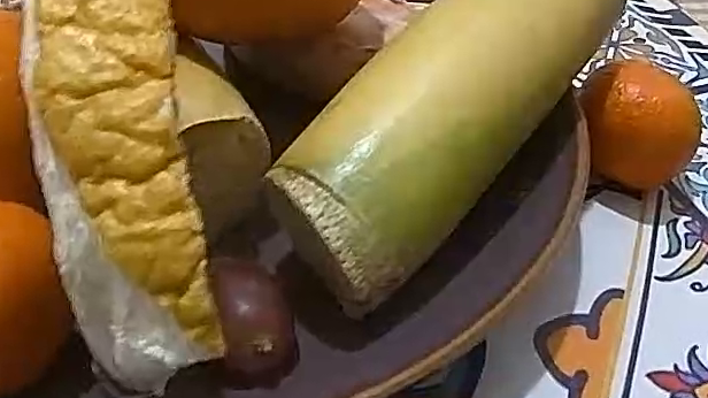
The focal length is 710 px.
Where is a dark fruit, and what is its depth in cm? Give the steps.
Pixel: (249, 299)
Endpoints: (245, 260), (265, 384)
Size in the image = √((265 − 245)² + (384 − 260)²) = 126 px
Real size ≈ 2.2 cm
Depth = focal length × real size / size in the image = 710 × 2.2 / 126 = 12.4 cm
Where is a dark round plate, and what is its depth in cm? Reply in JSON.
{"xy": [352, 366], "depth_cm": 12.2}
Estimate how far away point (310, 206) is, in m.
0.12
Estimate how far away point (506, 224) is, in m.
0.15
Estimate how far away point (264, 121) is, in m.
0.18
